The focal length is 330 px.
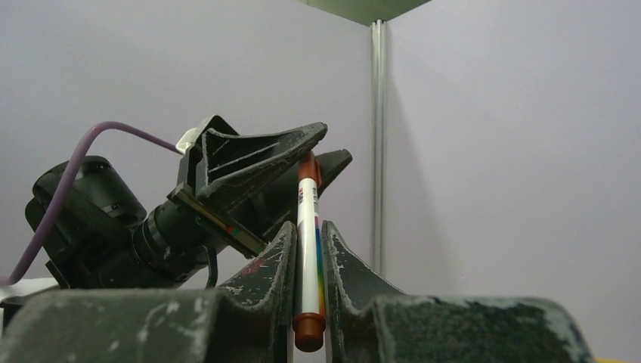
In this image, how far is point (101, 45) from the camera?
0.63 meters

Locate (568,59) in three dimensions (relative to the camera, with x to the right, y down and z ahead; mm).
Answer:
(475, -239, 620)

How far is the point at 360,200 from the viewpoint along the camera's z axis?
38.02 inches

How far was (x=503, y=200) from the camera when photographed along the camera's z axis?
0.70 meters

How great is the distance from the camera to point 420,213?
2.899 feet

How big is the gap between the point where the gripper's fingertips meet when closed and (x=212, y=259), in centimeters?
12.3

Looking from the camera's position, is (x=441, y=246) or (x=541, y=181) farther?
(x=441, y=246)

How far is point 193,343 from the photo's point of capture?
1.21 inches

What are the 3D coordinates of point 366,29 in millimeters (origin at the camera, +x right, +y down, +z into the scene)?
(147, -499, 1051)

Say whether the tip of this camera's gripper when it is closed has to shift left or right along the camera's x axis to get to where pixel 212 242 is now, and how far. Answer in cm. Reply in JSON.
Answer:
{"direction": "left", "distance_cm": 7.4}

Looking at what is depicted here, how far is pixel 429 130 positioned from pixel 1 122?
89.4 centimetres

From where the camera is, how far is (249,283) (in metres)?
0.08

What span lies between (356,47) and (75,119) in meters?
0.77

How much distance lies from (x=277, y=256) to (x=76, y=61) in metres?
0.72

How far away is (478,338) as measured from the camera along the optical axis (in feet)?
0.10

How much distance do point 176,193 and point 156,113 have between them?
0.57 metres

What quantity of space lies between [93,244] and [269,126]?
0.62m

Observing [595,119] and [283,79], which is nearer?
[595,119]

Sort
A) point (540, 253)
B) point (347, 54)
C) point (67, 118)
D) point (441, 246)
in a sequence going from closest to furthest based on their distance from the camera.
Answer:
1. point (67, 118)
2. point (540, 253)
3. point (441, 246)
4. point (347, 54)

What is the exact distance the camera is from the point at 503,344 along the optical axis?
31 mm

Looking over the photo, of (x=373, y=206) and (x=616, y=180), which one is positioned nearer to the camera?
(x=616, y=180)

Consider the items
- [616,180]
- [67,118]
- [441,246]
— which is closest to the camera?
[616,180]

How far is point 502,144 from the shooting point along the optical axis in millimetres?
715

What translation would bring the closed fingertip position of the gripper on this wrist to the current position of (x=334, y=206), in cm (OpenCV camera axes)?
(4.2, 4.3, 74.9)

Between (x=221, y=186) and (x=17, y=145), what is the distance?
58.4 centimetres

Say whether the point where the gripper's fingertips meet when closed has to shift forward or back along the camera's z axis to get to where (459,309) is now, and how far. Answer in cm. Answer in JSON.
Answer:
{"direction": "back", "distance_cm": 11.6}

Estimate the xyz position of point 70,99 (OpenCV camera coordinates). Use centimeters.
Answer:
(-46.4, -15.6, 59.9)
